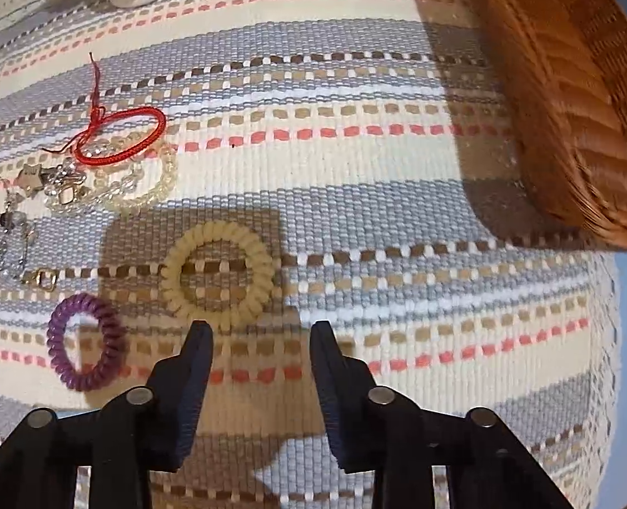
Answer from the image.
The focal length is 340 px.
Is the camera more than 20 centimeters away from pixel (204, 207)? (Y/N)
N
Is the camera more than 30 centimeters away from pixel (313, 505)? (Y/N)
N
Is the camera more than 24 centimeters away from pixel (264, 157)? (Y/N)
N
